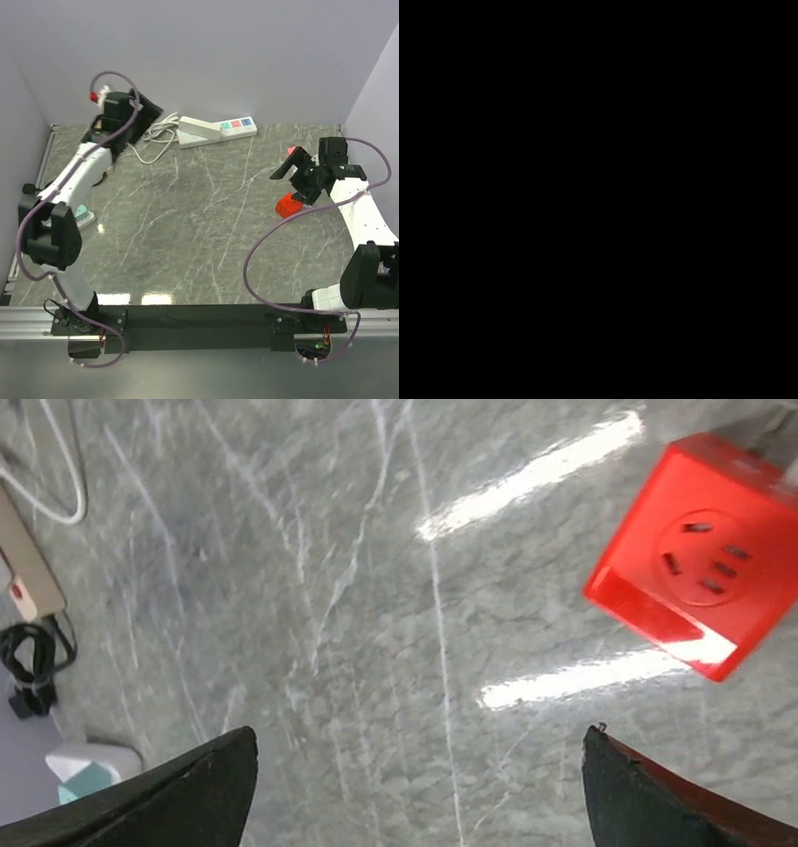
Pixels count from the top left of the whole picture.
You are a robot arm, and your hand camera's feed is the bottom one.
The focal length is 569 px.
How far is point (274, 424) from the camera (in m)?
0.335
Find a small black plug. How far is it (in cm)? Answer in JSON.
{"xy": [25, 706], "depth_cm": 76.5}
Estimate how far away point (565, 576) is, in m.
0.271
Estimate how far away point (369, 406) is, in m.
0.294
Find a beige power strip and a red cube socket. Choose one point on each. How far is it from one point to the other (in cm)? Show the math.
Beige power strip: pixel (4, 548), depth ~ 55.5 cm
Red cube socket: pixel (715, 560), depth ~ 17.6 cm
Difference across the image ~ 52.2 cm
Depth difference = 55.5 - 17.6 = 37.9 cm
Straight-line distance = sqrt(difference across the image**2 + depth difference**2) = sqrt(52.2**2 + 37.9**2) = 64.5 cm
